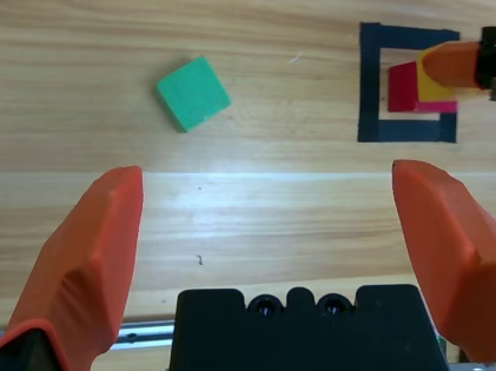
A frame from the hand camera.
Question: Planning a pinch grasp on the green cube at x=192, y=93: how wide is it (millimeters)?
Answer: 44 millimeters

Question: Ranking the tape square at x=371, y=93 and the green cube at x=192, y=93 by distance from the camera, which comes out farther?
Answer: the tape square

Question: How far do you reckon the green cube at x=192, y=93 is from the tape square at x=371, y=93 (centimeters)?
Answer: 16.8 centimeters

